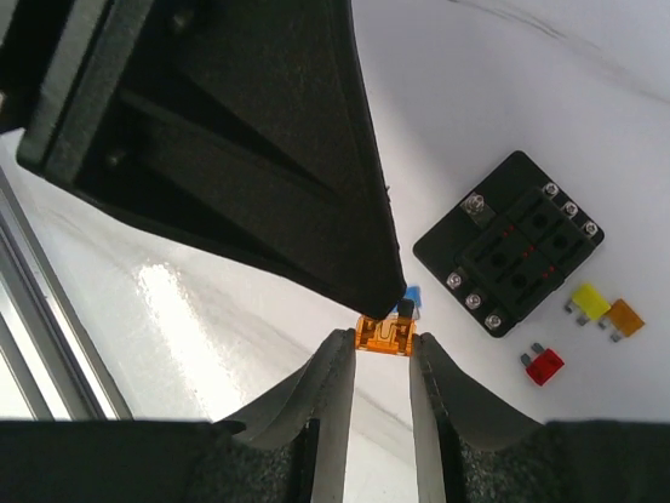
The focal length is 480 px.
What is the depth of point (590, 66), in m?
0.275
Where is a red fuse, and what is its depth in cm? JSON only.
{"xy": [542, 366], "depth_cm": 25.8}
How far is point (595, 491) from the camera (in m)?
0.031
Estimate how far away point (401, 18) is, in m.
0.282
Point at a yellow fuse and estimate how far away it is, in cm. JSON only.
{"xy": [585, 299], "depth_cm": 26.1}
